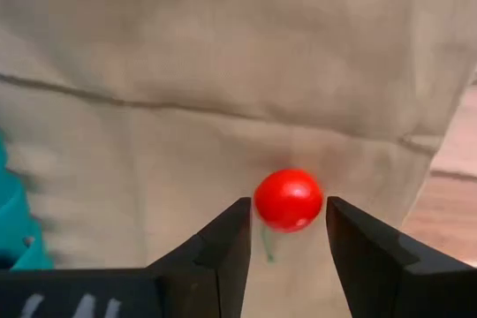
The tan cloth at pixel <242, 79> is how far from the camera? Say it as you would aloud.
ten centimetres

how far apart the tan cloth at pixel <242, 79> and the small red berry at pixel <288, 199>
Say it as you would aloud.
five centimetres

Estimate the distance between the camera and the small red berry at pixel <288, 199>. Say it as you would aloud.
ten centimetres

